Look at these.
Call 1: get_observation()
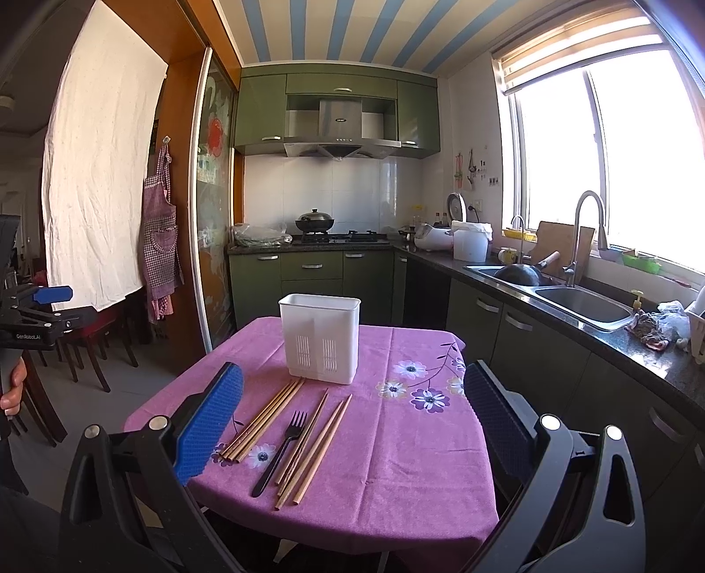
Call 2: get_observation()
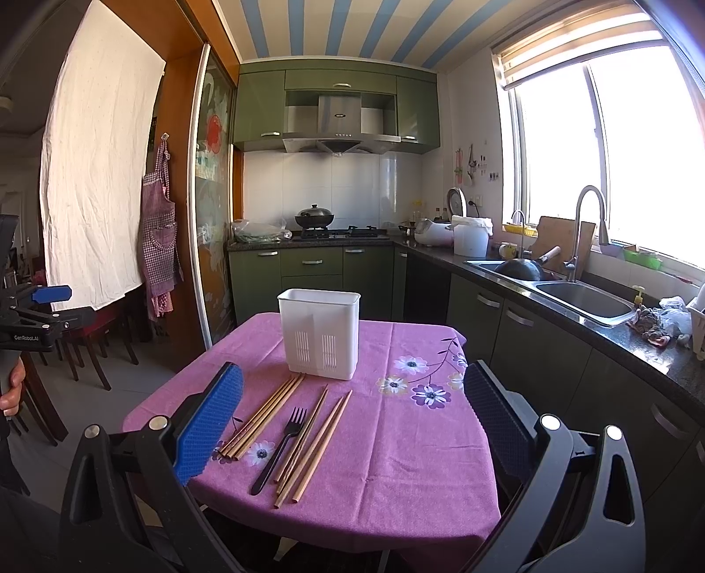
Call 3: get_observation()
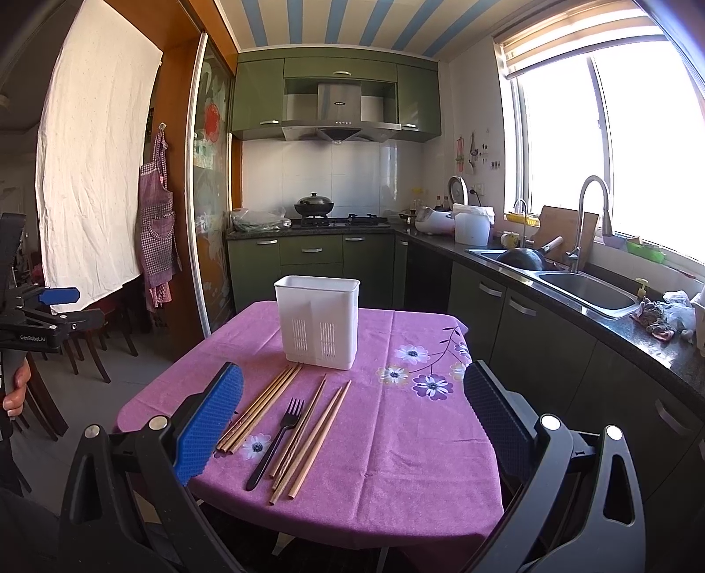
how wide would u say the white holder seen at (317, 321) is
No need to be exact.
141 mm
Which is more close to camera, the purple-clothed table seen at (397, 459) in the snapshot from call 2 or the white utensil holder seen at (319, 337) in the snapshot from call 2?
the purple-clothed table
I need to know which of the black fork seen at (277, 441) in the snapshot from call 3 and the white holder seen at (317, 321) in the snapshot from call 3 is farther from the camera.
the white holder
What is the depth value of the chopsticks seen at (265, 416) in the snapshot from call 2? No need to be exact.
389 mm
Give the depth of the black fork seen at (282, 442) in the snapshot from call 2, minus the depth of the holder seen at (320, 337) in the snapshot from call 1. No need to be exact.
-144 mm
